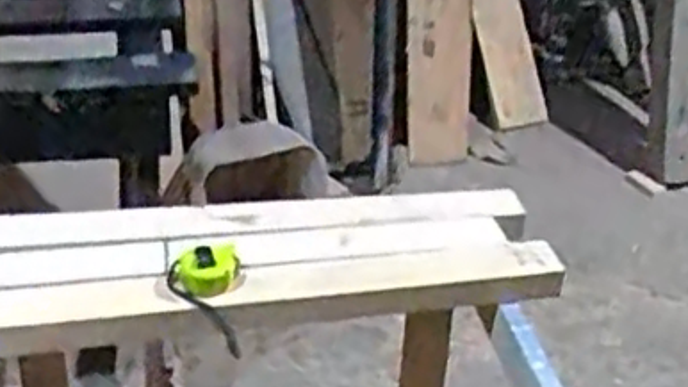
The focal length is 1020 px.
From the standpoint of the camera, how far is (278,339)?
92.82 inches

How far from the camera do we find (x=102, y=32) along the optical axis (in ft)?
6.685

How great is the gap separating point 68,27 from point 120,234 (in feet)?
3.267

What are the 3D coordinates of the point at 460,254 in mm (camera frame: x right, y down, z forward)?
(134, 70, 1157)

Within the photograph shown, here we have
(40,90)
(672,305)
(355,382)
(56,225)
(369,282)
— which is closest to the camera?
(369,282)

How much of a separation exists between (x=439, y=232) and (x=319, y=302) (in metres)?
0.180

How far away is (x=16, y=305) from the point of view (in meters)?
1.146

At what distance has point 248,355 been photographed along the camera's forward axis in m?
2.286

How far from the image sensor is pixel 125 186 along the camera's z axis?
5.827ft

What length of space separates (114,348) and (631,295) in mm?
1308

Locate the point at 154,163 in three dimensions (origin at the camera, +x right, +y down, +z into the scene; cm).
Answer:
(-31.6, -5.0, 170.0)

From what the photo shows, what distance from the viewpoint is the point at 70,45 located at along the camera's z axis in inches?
80.20

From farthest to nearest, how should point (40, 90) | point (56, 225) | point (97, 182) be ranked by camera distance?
point (97, 182)
point (40, 90)
point (56, 225)

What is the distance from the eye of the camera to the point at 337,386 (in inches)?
86.73

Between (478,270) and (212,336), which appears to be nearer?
(478,270)

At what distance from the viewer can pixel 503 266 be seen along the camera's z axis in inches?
45.54

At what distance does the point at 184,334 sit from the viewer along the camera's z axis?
223.7 centimetres

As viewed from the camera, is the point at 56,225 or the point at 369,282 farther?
the point at 56,225

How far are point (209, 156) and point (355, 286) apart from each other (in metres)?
1.843

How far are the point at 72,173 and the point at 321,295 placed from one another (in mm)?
926

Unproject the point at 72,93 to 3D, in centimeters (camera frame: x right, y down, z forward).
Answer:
(-44.5, -16.3, 167.9)

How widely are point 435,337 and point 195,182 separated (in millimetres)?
1457

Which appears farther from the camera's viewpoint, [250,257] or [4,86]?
[4,86]
